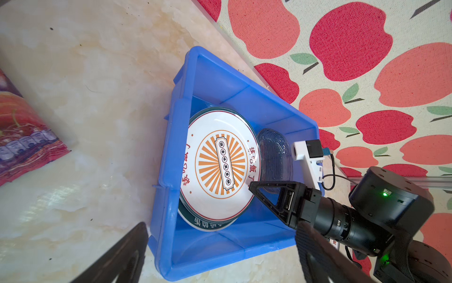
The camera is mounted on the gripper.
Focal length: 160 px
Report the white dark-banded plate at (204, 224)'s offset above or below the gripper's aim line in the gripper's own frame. 12.8 cm down
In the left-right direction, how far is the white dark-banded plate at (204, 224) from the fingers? 2.6 cm to the left
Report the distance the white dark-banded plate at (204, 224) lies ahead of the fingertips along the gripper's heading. 9.9 cm
